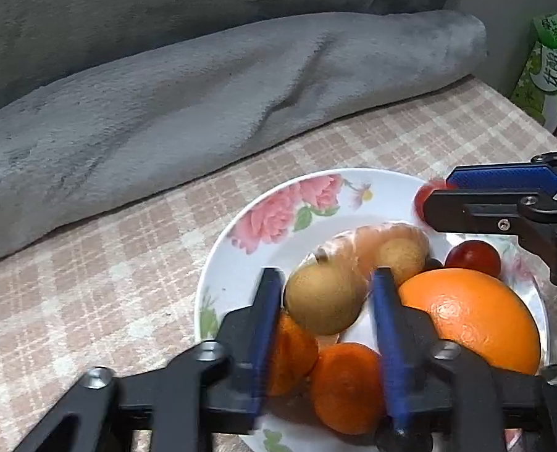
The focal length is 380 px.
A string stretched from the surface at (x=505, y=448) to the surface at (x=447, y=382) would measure 2.3 cm.
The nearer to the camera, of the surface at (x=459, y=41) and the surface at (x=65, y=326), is the surface at (x=65, y=326).
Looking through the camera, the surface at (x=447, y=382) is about 7.0 cm away.
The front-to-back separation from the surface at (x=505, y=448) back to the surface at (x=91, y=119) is 15.4 cm.
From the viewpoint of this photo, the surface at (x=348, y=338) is 18.7 cm away.
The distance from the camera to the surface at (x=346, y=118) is 30.4 cm.
